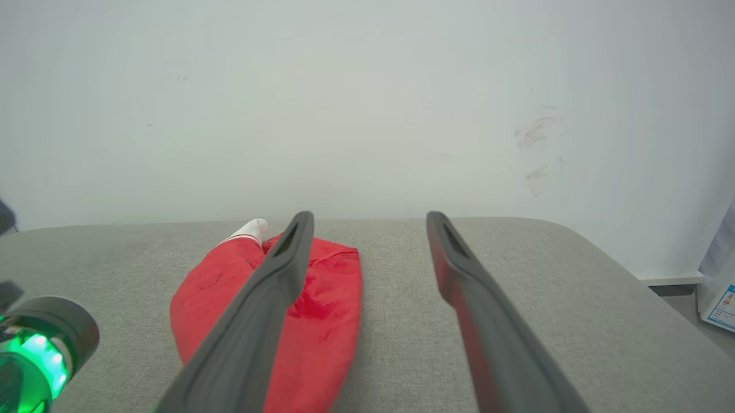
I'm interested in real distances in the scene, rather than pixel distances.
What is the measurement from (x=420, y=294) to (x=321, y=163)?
0.409 meters

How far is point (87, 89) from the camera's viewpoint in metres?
0.583

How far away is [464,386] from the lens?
21.6 centimetres

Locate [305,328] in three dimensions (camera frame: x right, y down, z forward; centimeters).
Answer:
(-5.5, 11.4, 25.1)

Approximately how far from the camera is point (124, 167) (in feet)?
2.139

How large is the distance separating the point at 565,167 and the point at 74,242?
963mm

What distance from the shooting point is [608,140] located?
58.9cm

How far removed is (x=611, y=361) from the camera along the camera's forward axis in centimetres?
23.0

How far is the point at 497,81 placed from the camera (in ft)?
1.811

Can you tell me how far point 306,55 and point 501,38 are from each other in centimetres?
37.7

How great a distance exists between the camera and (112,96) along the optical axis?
0.588m

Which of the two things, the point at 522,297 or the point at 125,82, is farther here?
the point at 125,82

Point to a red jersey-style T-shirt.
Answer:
(321, 310)

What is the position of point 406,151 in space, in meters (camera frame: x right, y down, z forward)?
(0.090, -0.113, 0.614)

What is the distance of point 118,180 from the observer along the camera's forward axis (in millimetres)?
666

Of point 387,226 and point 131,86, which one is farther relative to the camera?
point 131,86

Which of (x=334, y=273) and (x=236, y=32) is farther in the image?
(x=236, y=32)

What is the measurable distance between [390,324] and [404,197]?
0.415 m
